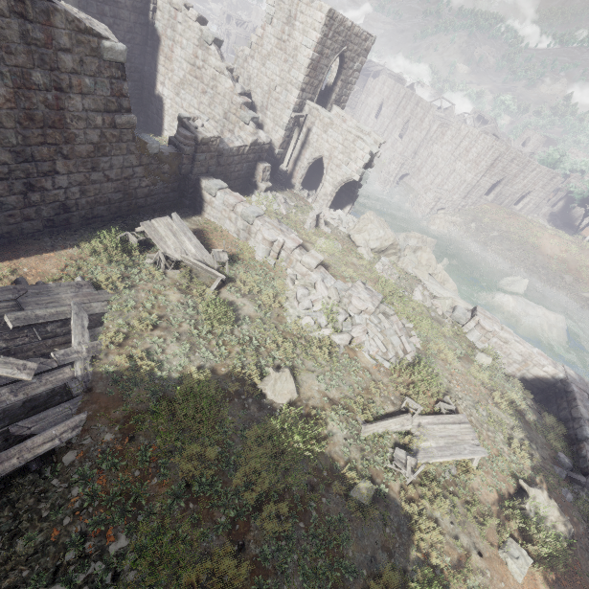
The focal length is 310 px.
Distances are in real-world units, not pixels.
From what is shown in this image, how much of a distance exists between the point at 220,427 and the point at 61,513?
3201mm

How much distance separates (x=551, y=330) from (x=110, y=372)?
3124 centimetres

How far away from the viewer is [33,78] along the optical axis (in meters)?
7.69

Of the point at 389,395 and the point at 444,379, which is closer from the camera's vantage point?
the point at 389,395

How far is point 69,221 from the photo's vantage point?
10.8 meters

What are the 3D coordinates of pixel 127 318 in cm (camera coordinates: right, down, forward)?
(-492, 71, 903)

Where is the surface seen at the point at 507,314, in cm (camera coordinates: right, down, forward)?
(1745, 167, 2523)

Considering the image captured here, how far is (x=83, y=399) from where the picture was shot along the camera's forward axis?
697cm

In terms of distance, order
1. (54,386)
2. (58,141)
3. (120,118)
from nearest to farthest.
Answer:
(54,386), (58,141), (120,118)

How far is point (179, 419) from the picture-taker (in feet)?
23.7

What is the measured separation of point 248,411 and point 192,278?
18.0ft

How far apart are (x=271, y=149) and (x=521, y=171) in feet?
117

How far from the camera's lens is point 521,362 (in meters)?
15.0

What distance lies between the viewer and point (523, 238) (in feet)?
122

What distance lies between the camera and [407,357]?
11923 millimetres

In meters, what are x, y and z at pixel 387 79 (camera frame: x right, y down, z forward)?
(15.37, -35.63, 51.09)

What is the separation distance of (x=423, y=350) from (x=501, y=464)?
451 centimetres

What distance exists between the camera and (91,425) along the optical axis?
6612 mm

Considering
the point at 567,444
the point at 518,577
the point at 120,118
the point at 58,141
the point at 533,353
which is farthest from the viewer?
the point at 533,353

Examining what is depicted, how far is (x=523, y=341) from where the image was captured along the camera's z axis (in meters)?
15.1

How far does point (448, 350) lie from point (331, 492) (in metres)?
8.73

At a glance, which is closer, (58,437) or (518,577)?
(58,437)

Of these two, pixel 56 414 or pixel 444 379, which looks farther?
pixel 444 379
